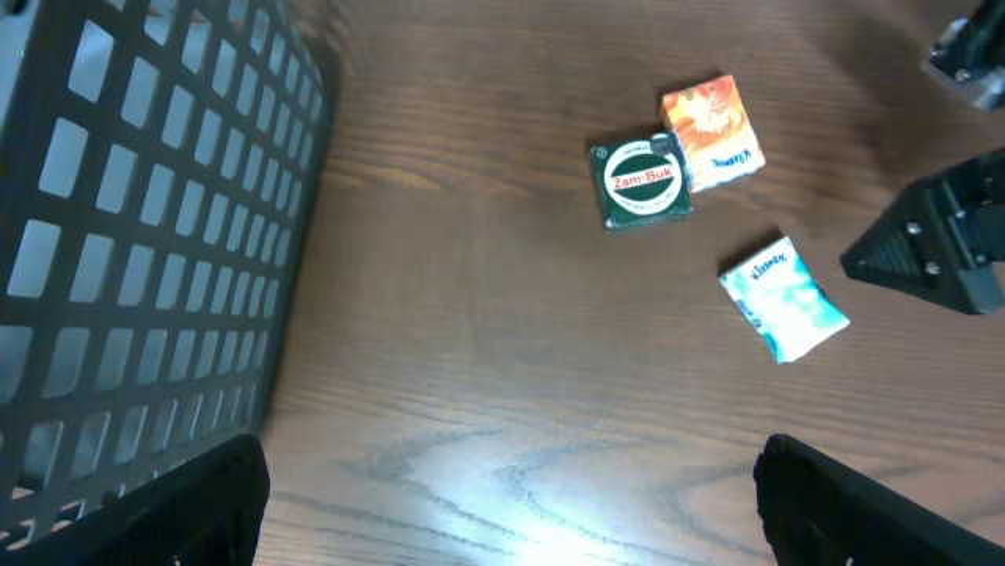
Query: is the teal packet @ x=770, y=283 more than 7 cm across
Format: JSON
Result: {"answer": false}
Query: Is the green box @ x=636, y=167 too wide to grasp if the fingers open to 14 cm? Format: JSON
Result: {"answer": false}
Query: What 3D move in camera directions (left/right, up/down, forward/back) takes the green box @ x=636, y=167 to the position of the teal packet @ x=770, y=283? [cm] Positive means right and up and forward. Format: JSON
Result: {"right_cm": 8.9, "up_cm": -8.5, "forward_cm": -1.8}
